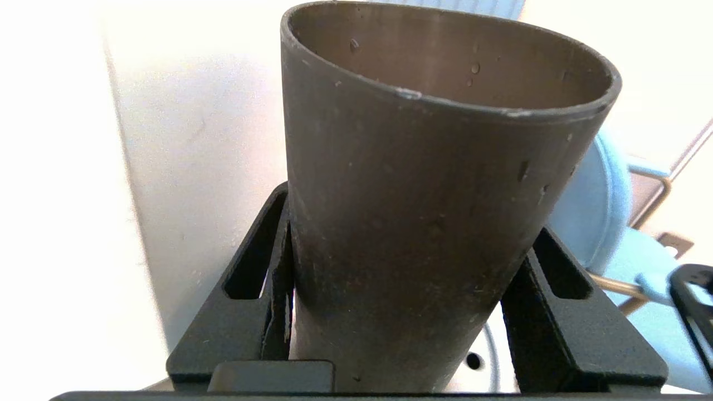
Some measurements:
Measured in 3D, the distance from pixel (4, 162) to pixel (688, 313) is 53.7 cm.
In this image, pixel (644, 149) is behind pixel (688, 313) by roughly 63.8 cm.
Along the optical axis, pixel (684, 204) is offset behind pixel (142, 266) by 92.8 cm.
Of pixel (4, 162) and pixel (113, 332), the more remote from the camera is pixel (113, 332).
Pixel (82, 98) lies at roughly 9.2 cm from the camera.
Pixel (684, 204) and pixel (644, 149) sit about 22.3 cm from each other.
